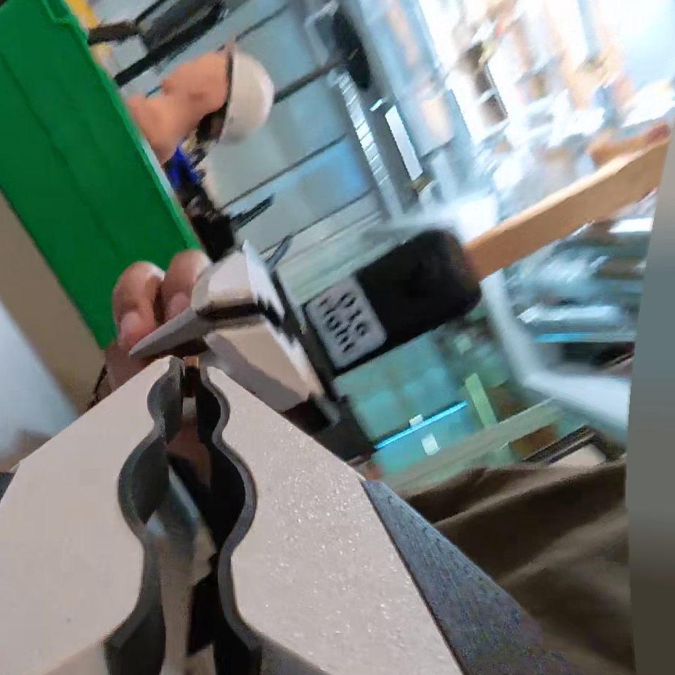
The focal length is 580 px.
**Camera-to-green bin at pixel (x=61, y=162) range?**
0.398 metres.

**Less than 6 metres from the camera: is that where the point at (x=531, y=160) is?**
Yes.

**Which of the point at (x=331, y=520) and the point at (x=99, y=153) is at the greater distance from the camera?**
The point at (x=99, y=153).

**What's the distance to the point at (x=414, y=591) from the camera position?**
0.076 metres.

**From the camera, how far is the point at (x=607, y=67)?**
3.035 metres.

